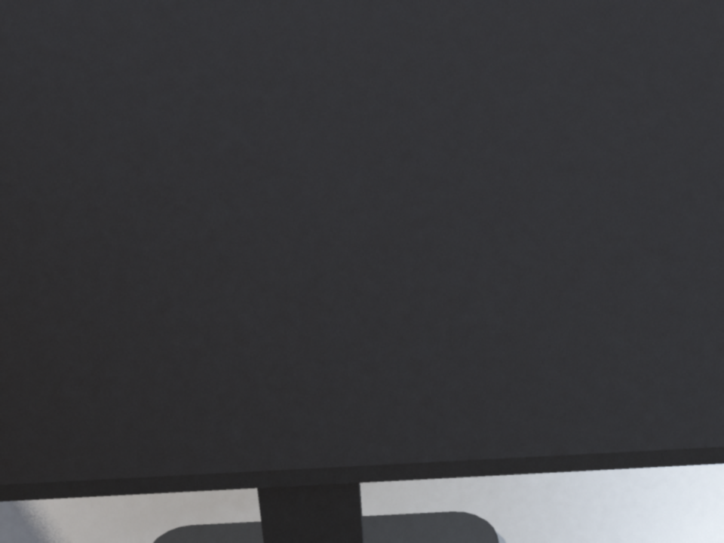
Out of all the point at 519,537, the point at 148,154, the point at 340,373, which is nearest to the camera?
the point at 148,154

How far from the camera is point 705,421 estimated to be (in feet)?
1.685

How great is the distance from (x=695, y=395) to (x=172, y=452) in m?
0.269

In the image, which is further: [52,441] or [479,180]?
[52,441]

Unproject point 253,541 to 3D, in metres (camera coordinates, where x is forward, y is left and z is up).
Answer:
(0.627, 0.068, -0.169)

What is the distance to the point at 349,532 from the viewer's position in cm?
55.2

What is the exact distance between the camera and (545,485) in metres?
0.679

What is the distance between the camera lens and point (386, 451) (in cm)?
51.8

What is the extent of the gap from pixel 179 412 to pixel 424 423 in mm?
125

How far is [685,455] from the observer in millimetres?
523

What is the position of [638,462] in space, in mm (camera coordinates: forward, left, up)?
(524, -145, -100)

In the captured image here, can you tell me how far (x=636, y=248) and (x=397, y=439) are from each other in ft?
0.505

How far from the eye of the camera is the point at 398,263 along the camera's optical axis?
474 millimetres

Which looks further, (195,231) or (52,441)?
(52,441)

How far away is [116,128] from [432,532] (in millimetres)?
328

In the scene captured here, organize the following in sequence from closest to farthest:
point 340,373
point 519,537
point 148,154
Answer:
point 148,154
point 340,373
point 519,537

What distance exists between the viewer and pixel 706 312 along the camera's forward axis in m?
0.487

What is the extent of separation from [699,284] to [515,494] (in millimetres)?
246

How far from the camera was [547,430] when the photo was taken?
514mm

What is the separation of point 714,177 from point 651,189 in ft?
0.094

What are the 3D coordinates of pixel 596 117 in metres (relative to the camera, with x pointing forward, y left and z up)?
(0.445, -0.104, 0.069)

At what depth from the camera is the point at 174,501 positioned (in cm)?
68.5
